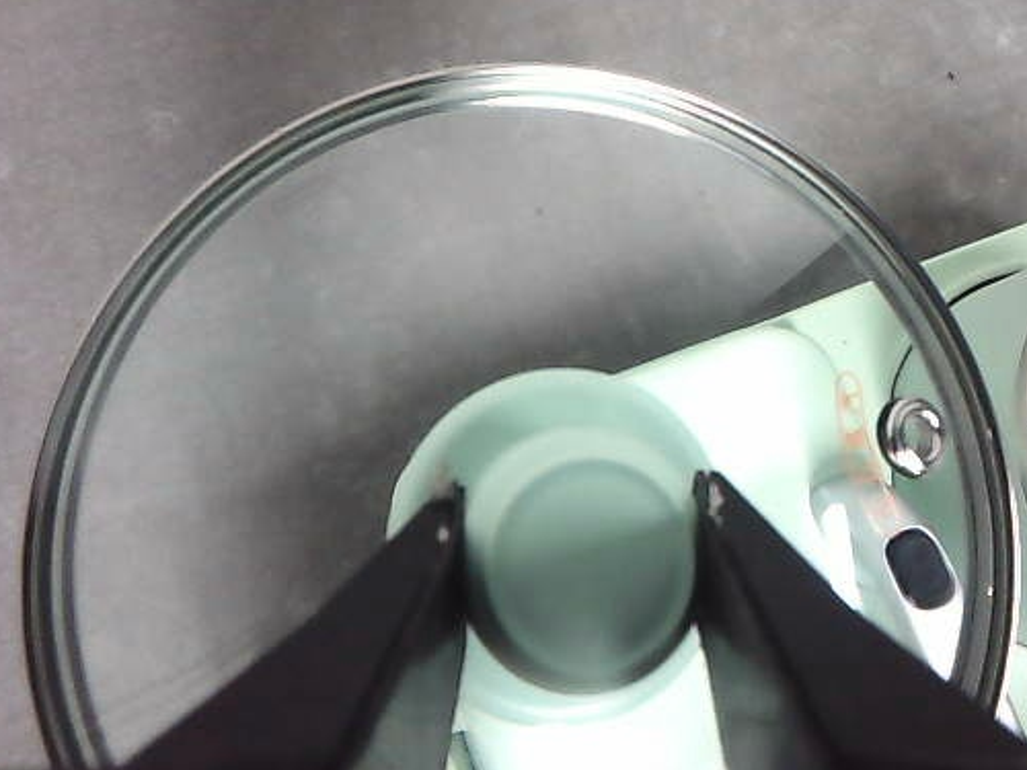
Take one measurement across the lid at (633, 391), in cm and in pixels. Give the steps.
True size ≈ 14.5 cm
Opposite edges: (48, 433), (972, 368)
Size in pixels = √((972 − 48)² + (433 − 368)²) = 926 px
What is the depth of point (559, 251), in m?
0.376
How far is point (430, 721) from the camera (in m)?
0.100
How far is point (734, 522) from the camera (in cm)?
10.5
